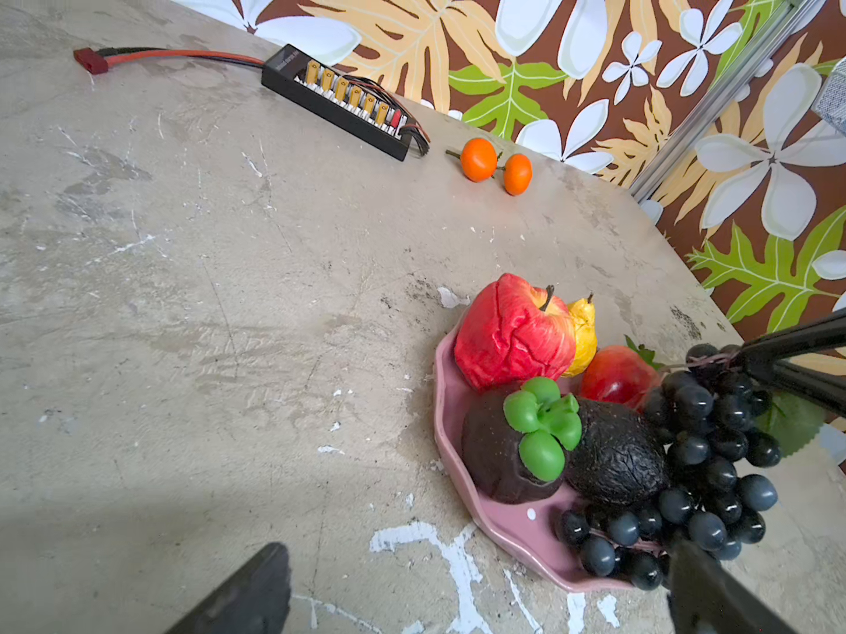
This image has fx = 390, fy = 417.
the red apple near column 515, row 341 z distance from camera	22 cm
forward distance from fingertips along the approach axis to the fruit bowl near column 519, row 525	9 cm
jaw tip to the yellow fruit distance	21 cm
side shift to align with the fruit bowl	2 cm to the right
TCP approach offset of the bumpy dark avocado near column 617, row 462	11 cm
L/R of the red apple near column 515, row 341 w.r.t. gripper	right
